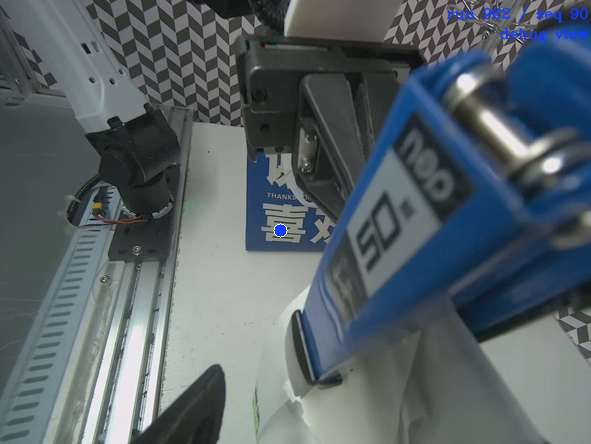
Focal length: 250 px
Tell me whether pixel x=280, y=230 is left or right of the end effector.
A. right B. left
B
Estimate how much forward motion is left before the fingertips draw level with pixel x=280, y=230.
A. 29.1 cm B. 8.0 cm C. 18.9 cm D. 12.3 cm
A
